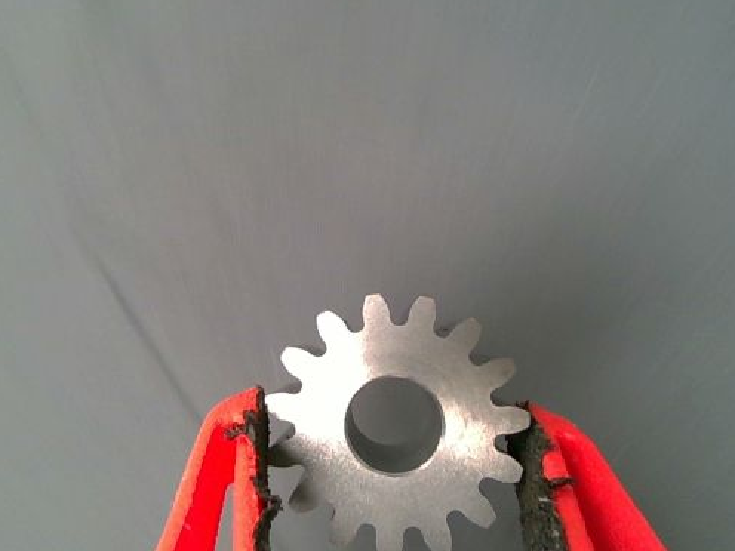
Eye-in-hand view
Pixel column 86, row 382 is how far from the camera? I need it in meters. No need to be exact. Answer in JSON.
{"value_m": 0.18}
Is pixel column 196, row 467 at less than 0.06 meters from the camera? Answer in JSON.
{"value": false}
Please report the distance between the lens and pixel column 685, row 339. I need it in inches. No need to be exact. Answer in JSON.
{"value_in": 6}
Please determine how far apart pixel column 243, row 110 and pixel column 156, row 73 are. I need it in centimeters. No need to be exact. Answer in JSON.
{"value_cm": 3}
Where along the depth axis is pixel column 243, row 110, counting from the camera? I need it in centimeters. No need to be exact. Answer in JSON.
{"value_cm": 18}
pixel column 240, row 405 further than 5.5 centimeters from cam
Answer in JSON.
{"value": true}
